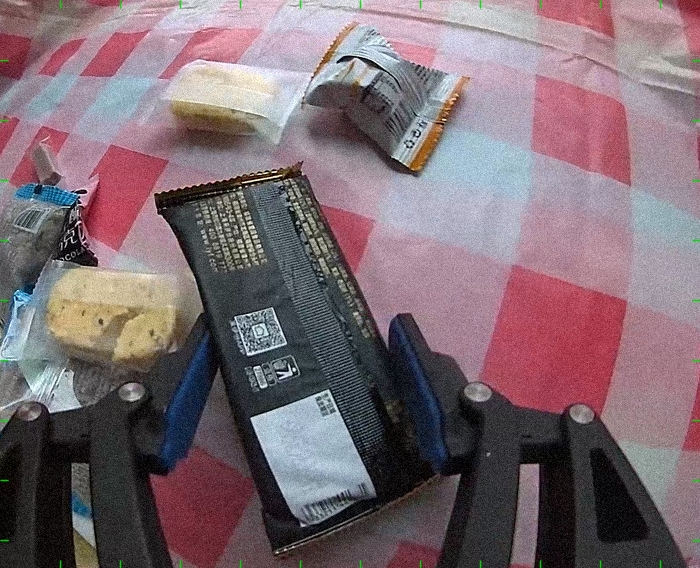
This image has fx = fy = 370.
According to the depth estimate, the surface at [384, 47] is 0.139 meters from the camera.
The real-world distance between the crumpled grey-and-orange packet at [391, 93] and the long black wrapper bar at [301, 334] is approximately 0.103 meters.
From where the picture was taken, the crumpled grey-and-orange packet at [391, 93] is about 0.139 meters away.
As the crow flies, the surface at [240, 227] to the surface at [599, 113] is 0.183 meters.
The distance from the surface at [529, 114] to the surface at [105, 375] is 0.222 meters.
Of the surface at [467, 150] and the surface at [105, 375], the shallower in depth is the surface at [105, 375].
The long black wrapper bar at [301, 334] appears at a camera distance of 0.112 meters.
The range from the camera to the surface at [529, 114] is 0.150 meters.
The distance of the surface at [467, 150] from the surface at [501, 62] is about 0.067 meters.
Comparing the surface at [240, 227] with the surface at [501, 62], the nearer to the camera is the surface at [240, 227].
